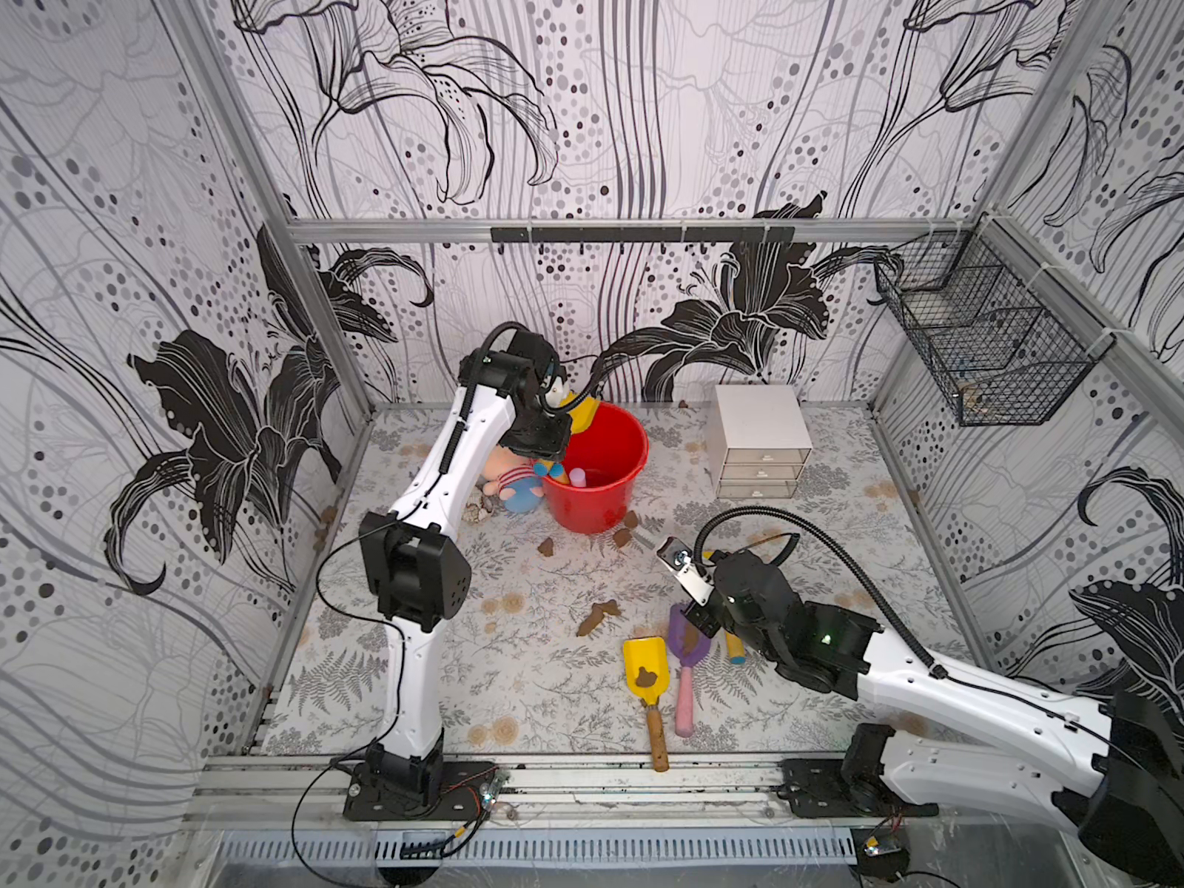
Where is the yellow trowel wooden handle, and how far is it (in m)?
(647, 659), 0.863 m
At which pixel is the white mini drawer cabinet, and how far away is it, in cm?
(761, 443), 97.3 cm
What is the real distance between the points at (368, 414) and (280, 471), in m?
0.328
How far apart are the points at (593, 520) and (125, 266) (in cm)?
74.7
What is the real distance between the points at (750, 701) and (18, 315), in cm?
98.9
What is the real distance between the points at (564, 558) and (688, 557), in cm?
39.8
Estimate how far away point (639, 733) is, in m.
0.802
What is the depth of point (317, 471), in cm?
108.4
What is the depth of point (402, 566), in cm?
57.6
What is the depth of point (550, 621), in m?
0.917
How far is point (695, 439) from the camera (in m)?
1.175
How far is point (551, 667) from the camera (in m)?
0.869
